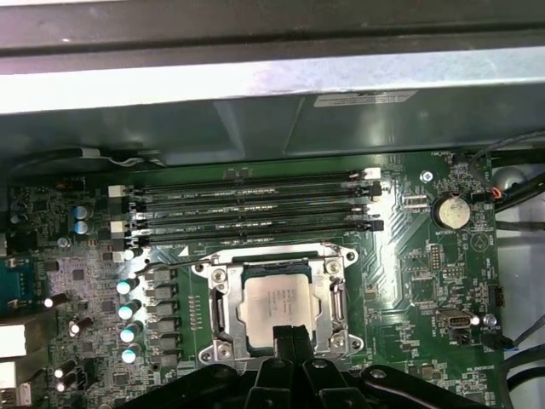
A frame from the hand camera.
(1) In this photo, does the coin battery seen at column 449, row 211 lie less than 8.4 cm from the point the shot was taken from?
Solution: no
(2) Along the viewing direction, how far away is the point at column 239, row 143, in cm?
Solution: 16.4
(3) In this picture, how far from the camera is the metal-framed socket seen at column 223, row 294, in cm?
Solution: 20.7
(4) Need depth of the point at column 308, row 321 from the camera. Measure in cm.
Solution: 20.3
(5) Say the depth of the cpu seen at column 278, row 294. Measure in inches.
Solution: 7.9
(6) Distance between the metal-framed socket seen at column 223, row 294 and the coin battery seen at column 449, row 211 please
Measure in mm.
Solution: 148
